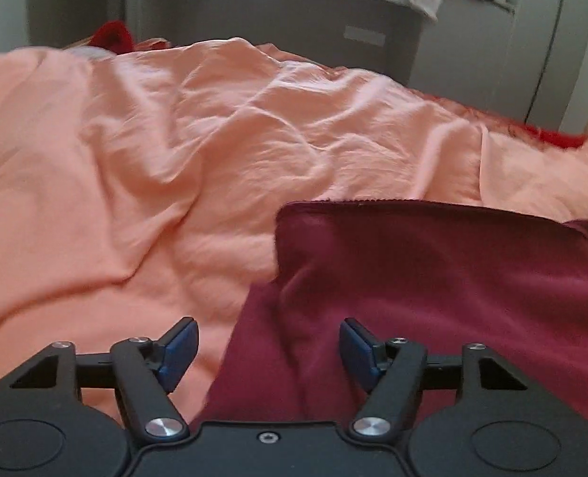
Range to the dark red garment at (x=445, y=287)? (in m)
The depth is 0.198 m.
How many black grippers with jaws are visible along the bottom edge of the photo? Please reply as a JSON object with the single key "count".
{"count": 2}
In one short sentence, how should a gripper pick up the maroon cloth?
It should pinch a raised fold or edge of the maroon cloth gently and lift slowly, taking care not to catch the material beneath.
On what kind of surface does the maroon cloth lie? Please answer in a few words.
A rumpled, peach-orange fabric cover.
